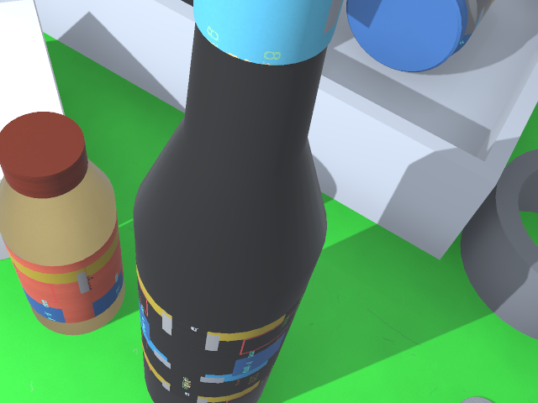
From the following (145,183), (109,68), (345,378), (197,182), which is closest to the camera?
(197,182)

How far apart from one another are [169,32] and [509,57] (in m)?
0.27

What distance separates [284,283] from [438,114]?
0.922 ft

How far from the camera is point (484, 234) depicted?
1.102ft

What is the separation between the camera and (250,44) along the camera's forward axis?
118 millimetres

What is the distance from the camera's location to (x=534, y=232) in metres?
0.38

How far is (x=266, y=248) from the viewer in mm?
166

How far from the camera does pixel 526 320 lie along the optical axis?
0.33 metres

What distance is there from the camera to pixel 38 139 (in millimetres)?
221

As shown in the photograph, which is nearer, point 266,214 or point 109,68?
point 266,214

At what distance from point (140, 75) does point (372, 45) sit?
0.16 metres

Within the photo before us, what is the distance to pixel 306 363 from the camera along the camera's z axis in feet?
1.03

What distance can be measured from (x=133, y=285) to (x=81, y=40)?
0.572 feet

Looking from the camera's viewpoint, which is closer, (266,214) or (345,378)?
(266,214)

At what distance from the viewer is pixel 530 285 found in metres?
0.31

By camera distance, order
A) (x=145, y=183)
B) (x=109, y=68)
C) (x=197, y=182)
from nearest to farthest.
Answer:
1. (x=197, y=182)
2. (x=145, y=183)
3. (x=109, y=68)

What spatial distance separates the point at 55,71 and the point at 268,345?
26.5 cm

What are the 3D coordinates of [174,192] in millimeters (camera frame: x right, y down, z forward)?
(-25, -2, 163)

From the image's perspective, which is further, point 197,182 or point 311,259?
point 311,259

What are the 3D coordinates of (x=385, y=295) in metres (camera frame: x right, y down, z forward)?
(0.064, 0.052, 0.341)

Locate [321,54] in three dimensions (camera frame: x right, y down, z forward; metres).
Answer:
(0.011, -0.031, 0.129)

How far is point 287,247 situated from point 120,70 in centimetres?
27.0

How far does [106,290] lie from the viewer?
0.933 feet
